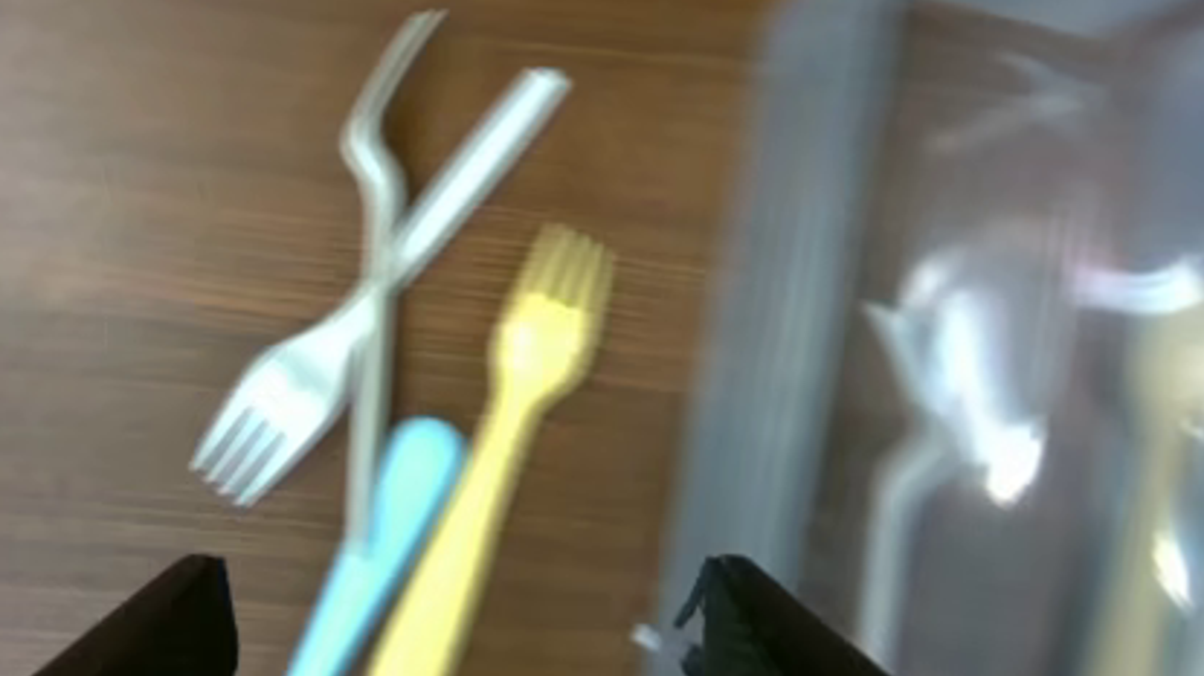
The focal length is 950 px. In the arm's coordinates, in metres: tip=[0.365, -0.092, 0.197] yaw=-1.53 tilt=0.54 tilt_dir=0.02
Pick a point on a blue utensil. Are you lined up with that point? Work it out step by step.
Blue utensil: at (404, 500)
Spot straight below the gripper: (460, 426)
Error right in the picture ≈ -0.017 m
Error up in the picture ≈ -0.021 m
Picture right, in the arm's axes = (cos(yaw), sin(yaw)) = (cos(-1.53), sin(-1.53)) = (0.041, -0.999)
Picture up, in the arm's axes = (-sin(yaw), cos(yaw)) = (0.999, 0.041)
Move = error right × picture right + error up × picture up = -0.017 × (0.041, -0.999) + (-0.021) × (0.999, 0.041) = (-0.022, 0.016) m
Goal = tip + move = (0.365, -0.092) + (-0.022, 0.016) = (0.343, -0.076) m
Length of the move = √((-0.022)² + 0.016²) = 0.027 m
Lined up (within 0.02 m)? 0.027 ≥ 0.02, so no
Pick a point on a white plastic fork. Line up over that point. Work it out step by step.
White plastic fork: at (282, 407)
Spot straight below the gripper: (460, 426)
Error right in the picture ≈ -0.053 m
Error up in the picture ≈ 0.007 m
Picture right, in the arm's axes = (cos(yaw), sin(yaw)) = (cos(-1.53), sin(-1.53)) = (0.041, -0.999)
Picture up, in the arm's axes = (-sin(yaw), cos(yaw)) = (0.999, 0.041)
Move = error right × picture right + error up × picture up = -0.053 × (0.041, -0.999) + 0.007 × (0.999, 0.041) = (0.005, 0.053) m
Goal = tip + move = (0.365, -0.092) + (0.005, 0.053) = (0.370, -0.039) m
Length of the move = √(0.005² + 0.053²) = 0.053 m
Lined up before the move (within 0.02 m)? 0.053 ≥ 0.02, so no
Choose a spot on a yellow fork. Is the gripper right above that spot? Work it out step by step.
Yellow fork: at (546, 332)
Spot straight below the gripper: (460, 426)
Error right in the picture ≈ 0.026 m
Error up in the picture ≈ 0.030 m
Picture right, in the arm's axes = (cos(yaw), sin(yaw)) = (cos(-1.53), sin(-1.53)) = (0.041, -0.999)
Picture up, in the arm's axes = (-sin(yaw), cos(yaw)) = (0.999, 0.041)
Move = error right × picture right + error up × picture up = 0.026 × (0.041, -0.999) + 0.030 × (0.999, 0.041) = (0.031, -0.025) m
Goal = tip + move = (0.365, -0.092) + (0.031, -0.025) = (0.396, -0.117) m
Length of the move = √(0.031² + (-0.025)²) = 0.040 m
Lined up (within 0.02 m)? 0.040 ≥ 0.02, so no
